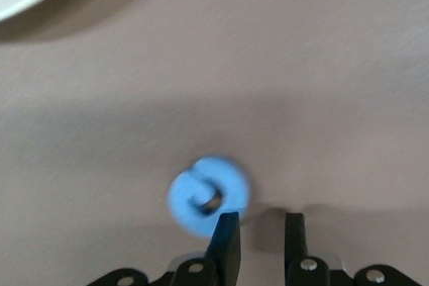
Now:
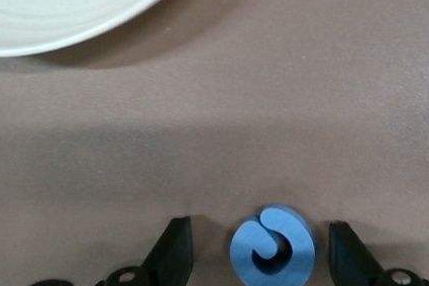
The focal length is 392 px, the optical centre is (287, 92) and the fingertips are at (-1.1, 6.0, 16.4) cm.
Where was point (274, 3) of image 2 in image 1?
out of view
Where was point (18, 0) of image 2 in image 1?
out of view
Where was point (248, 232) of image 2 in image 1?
[184, 182]
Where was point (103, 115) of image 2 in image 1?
[43, 87]
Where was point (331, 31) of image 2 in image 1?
out of view
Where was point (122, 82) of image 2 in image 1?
[57, 55]
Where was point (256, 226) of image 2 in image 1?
[190, 176]
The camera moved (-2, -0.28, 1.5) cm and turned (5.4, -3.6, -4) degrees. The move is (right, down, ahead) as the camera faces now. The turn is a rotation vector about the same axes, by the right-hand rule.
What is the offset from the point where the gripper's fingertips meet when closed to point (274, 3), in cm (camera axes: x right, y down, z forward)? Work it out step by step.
In image 1: out of view, so can't triangulate
Estimated depth ≈ 16.1 cm
Right of the camera = (x - centre x) · depth / focal length = (274 - 287) · 16.1 / 392 = -0.5 cm
Down from the camera = (y - centre y) · depth / focal length = (3 - 92) · 16.1 / 392 = -3.7 cm
From the fingertips = (right, down, depth) - fingertips = (-0.5, -3.7, 16.1) - (-1.1, 6.0, 16.4) = (0.6, -9.7, -0.3) cm
Between the fingers? no
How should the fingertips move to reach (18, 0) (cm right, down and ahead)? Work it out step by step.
In image 1: out of view, so can't triangulate
Estimated depth ≈ 16.3 cm
Right of the camera = (x - centre x) · depth / focal length = (18 - 287) · 16.3 / 392 = -11.2 cm
Down from the camera = (y - centre y) · depth / focal length = (0 - 92) · 16.3 / 392 = -3.8 cm
From the fingertips = (right, down, depth) - fingertips = (-11.2, -3.8, 16.3) - (-1.1, 6.0, 16.4) = (-10.1, -9.8, -0.1) cm
Between the fingers? no
